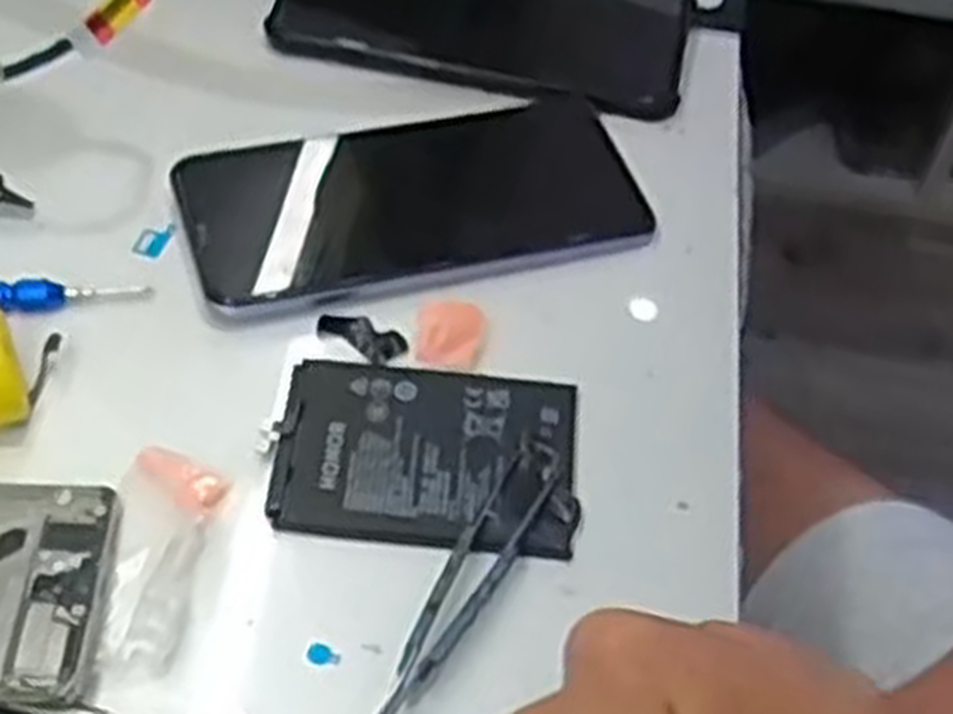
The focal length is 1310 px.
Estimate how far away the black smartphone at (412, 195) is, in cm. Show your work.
Edge pixels: (186, 244), (633, 175)
Real size across the view ≈ 16.3 cm
Size in the image = √((633 − 186)² + (244 − 175)²) = 452 px
Distance from the camera = focal length × real size / size in the image = 1310 × 16.3 / 452 = 47.2 cm
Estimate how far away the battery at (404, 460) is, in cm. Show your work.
Edge pixels: (275, 444), (572, 473)
Real size across the view ≈ 9.4 cm
Size in the image = √((572 − 275)² + (473 − 444)²) = 298 px
Distance from the camera = focal length × real size / size in the image = 1310 × 9.4 / 298 = 41.3 cm
